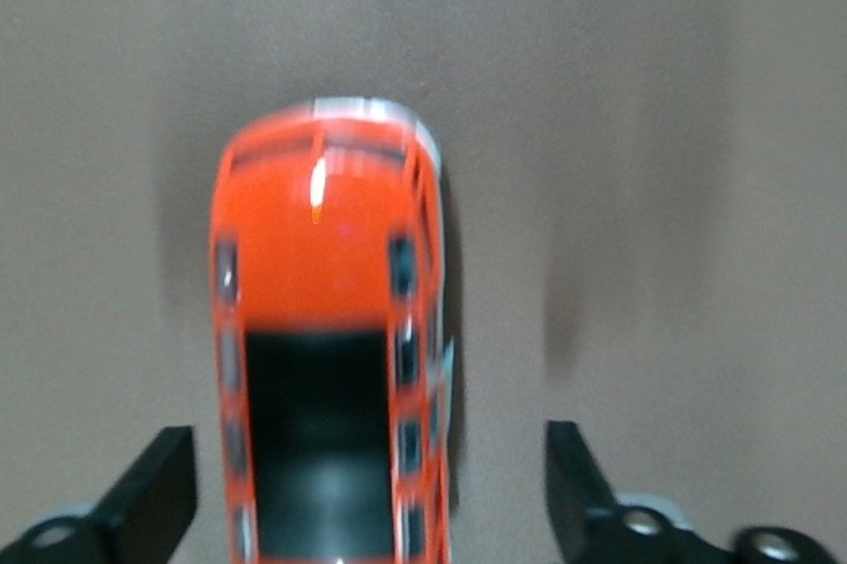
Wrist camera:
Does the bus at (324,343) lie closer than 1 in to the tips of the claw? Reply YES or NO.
NO.
